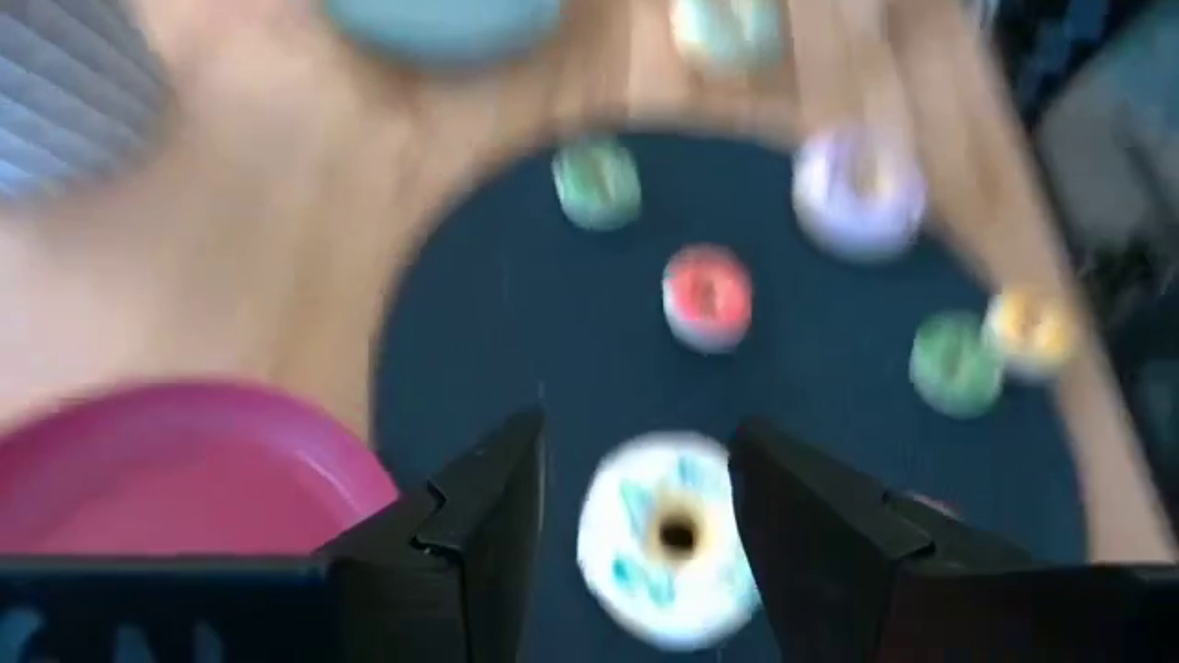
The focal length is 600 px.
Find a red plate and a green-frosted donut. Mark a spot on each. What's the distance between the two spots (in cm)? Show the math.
Red plate: pixel (170, 468), depth: about 24.6 cm
Green-frosted donut: pixel (955, 365), depth: about 32.8 cm
Difference across the image: about 37.9 cm
Depth difference = 32.8 - 24.6 = 8.2 cm
Straight-line distance = sqrt(difference across the image^2 + depth difference^2) = sqrt(37.9^2 + 8.2^2) = 38.8 cm
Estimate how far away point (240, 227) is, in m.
0.308
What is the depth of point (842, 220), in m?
0.358
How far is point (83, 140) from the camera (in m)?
0.296
